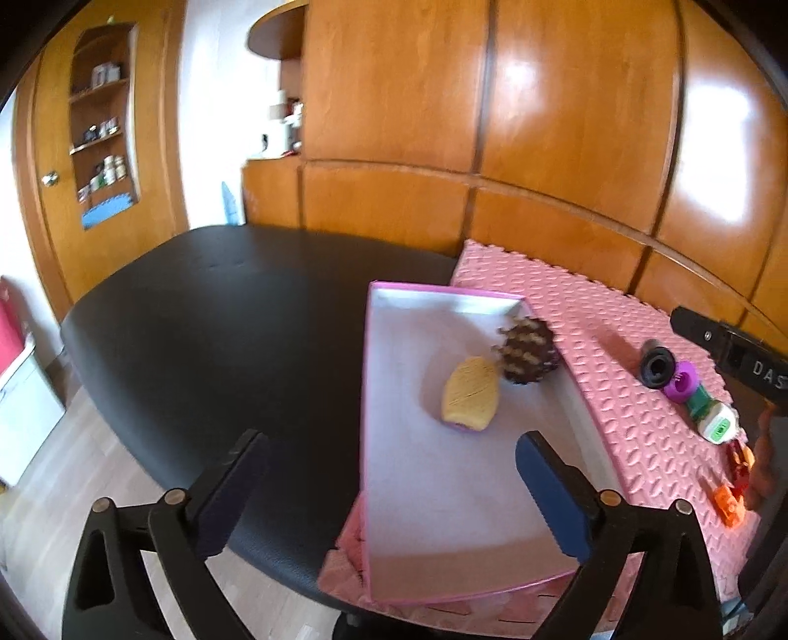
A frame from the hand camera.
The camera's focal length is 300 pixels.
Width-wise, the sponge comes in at 44 millimetres.
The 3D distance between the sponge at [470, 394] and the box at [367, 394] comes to 77 millimetres.
